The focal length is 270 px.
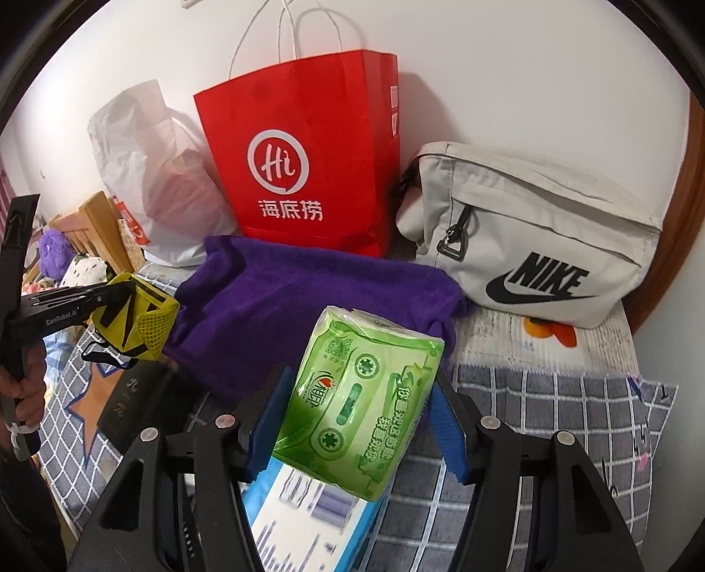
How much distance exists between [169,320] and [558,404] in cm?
38.6

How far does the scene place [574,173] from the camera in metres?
0.224

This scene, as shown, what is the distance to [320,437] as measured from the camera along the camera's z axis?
0.300ft

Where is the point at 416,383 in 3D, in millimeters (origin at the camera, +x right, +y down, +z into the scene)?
(22, 31, 96)

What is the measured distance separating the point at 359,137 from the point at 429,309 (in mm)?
188

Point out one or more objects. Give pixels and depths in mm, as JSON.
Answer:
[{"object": "beige Nike waist bag", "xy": [533, 237], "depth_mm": 225}, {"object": "towel", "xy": [282, 299], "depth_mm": 335}, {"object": "red paper bag", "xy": [304, 163], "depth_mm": 264}, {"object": "green tissue pack", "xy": [361, 396], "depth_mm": 95}, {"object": "blue box", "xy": [304, 510], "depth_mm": 136}, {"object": "pouch", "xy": [141, 321], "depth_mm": 174}]

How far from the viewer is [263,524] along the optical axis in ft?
0.421

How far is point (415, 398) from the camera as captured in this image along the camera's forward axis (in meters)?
0.095

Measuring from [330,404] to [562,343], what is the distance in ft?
1.004

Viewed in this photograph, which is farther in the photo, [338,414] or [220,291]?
[220,291]

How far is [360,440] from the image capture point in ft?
0.295

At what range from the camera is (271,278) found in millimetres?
362

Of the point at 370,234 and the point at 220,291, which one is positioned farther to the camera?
the point at 220,291

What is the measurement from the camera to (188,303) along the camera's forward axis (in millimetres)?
314

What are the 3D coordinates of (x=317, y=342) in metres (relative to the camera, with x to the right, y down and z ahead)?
(-0.016, 0.017, 0.105)

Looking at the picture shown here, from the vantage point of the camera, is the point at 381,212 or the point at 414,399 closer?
the point at 414,399

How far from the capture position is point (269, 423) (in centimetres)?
7.9

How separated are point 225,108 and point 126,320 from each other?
25.4 cm
